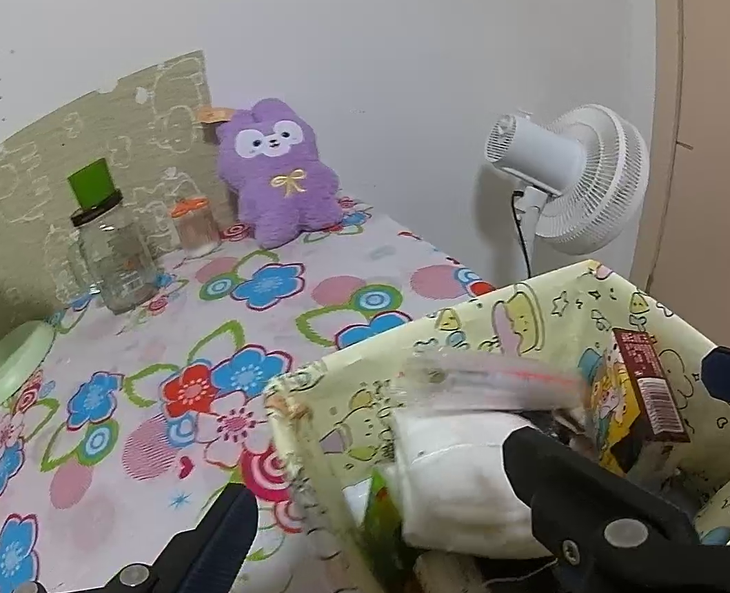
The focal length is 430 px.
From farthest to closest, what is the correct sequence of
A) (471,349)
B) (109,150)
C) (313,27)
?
(313,27) > (109,150) > (471,349)

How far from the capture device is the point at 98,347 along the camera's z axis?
0.420 metres

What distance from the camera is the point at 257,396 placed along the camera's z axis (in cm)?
30.9

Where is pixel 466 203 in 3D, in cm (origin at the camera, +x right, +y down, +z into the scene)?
(19.7, -19.1, 82.1)

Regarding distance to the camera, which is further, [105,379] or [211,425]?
[105,379]

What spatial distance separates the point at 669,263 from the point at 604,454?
112.9cm

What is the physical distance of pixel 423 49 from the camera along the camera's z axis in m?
0.634

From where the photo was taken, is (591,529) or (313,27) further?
(313,27)

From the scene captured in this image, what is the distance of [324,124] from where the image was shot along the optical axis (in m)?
0.633

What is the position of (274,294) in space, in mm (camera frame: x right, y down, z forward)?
(-93, -3, 429)

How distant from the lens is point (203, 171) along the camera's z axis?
22.95 inches

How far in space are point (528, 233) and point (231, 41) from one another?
578mm

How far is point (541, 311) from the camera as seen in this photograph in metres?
0.212

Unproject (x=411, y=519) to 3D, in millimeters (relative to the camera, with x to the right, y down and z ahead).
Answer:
(15, 73, 126)

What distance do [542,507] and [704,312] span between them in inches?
48.30

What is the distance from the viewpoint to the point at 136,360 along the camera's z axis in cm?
38.1

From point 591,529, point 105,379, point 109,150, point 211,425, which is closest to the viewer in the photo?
point 591,529

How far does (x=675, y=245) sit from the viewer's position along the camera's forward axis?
94.4 cm

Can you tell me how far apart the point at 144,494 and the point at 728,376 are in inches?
13.17

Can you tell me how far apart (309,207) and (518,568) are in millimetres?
467

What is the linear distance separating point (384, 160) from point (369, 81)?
0.468 ft

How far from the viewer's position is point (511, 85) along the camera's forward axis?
2.392ft

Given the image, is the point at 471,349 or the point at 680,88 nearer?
the point at 471,349
